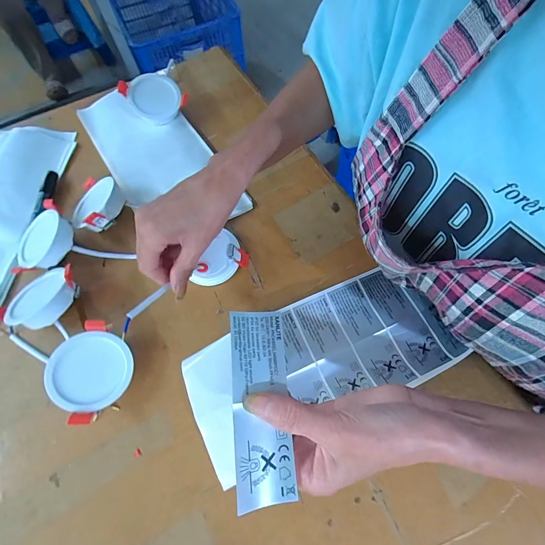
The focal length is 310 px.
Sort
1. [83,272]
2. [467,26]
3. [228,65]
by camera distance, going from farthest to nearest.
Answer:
[228,65] > [83,272] > [467,26]

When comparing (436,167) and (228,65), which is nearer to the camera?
(436,167)

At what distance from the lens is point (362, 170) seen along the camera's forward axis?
0.848ft

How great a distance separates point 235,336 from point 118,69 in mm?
2310

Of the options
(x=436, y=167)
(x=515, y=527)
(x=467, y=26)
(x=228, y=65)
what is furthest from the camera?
(x=228, y=65)

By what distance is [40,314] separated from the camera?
31.9 cm

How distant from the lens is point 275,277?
1.203 feet

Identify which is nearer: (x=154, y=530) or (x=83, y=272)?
(x=154, y=530)

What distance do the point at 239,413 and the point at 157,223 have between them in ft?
0.54

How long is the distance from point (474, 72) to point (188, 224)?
8.70 inches

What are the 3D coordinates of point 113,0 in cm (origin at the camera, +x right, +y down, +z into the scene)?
(-84.4, -145.2, 168.4)

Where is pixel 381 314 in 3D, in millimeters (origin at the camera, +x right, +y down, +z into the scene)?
(121, 46, 336)

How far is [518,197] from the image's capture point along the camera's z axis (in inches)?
6.93

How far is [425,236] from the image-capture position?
23.3 centimetres

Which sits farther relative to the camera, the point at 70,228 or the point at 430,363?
the point at 70,228

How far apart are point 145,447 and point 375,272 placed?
0.30 m

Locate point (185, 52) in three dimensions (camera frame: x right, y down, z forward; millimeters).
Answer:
(-385, -987, 1402)

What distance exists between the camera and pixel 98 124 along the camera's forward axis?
1.544ft

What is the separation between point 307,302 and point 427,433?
0.17 metres

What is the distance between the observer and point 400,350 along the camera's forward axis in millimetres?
318

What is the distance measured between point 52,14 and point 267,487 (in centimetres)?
233.9

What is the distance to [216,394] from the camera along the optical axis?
0.30 m

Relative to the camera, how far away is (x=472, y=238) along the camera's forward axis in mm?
199
